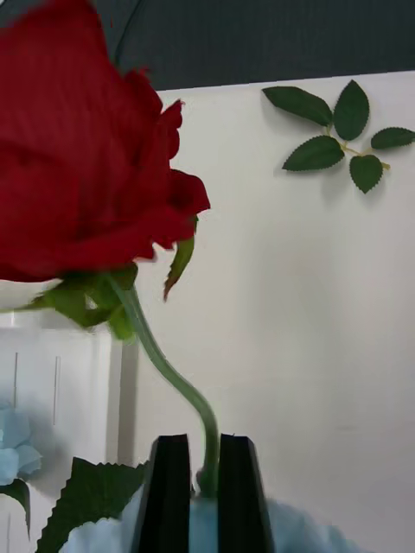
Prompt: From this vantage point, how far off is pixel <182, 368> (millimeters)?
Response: Maybe 348 mm.

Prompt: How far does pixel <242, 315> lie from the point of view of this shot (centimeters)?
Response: I'd say 34.1 cm.

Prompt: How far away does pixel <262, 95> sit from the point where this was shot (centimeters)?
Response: Close to 34.0 cm.

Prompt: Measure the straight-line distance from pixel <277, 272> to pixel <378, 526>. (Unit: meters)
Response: Approximately 0.261 m.

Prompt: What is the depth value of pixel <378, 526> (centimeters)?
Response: It's roughly 32.0 cm from the lens.

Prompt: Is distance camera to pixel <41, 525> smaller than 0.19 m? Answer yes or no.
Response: No

